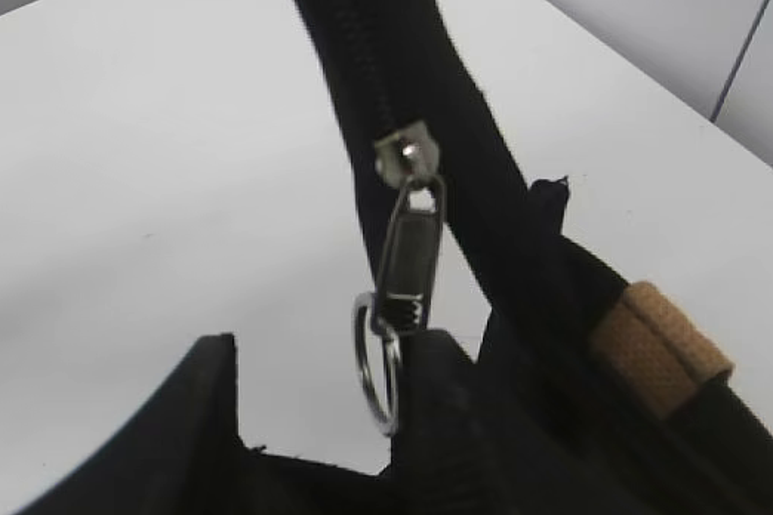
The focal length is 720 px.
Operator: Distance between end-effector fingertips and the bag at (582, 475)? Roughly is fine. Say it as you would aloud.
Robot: five centimetres
